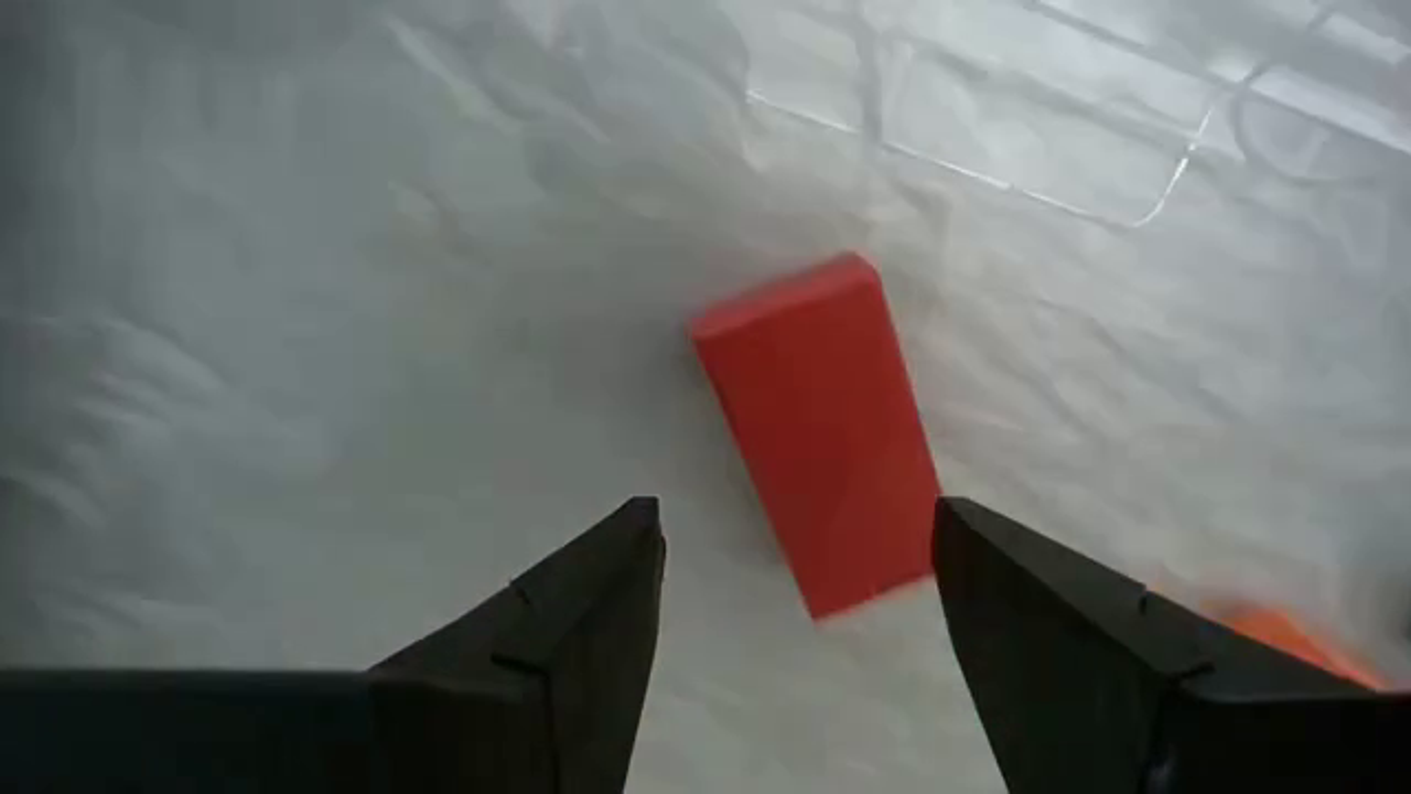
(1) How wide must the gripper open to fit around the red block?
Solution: 1.2 in
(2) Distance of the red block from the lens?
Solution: 4.5 in
